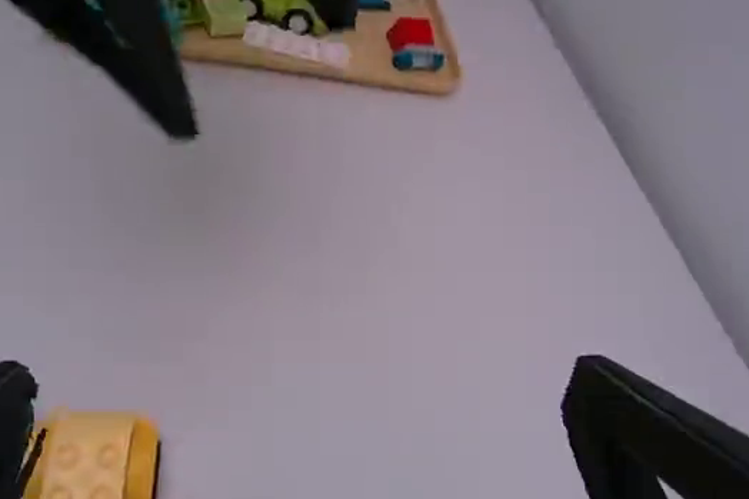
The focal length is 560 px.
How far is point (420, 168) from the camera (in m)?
0.447
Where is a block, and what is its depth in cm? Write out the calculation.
Position in the image: (226, 15)
Opposite edges: (205, 15), (245, 15)
Size in the image = 245 − 205 = 40 px
Physical size ≈ 3.4 cm
Distance = focal length × physical size ÷ size in the image = 560 × 3.4 ÷ 40 = 47.6 cm
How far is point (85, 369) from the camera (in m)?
0.292
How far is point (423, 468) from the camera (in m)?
0.297
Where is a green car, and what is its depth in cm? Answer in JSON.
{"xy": [273, 0], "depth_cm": 50.6}
